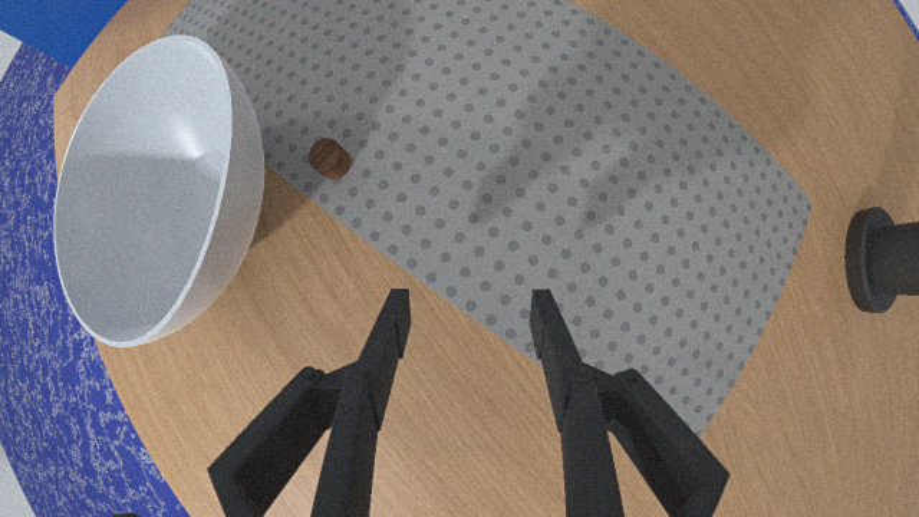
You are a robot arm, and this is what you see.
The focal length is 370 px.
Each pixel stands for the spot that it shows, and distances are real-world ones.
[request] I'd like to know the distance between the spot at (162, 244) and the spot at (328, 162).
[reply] 144 mm
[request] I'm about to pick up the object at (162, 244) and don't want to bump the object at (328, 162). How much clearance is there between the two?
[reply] 25 mm
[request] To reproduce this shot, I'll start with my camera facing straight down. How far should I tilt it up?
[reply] 4°
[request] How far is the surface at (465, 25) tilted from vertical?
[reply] 90°
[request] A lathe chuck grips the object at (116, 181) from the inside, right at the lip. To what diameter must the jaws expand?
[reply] 161 mm
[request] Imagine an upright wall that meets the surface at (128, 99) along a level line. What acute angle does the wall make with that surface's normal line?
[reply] 76°
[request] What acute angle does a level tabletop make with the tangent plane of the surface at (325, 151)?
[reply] 0°
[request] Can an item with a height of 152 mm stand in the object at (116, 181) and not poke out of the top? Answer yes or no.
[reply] no
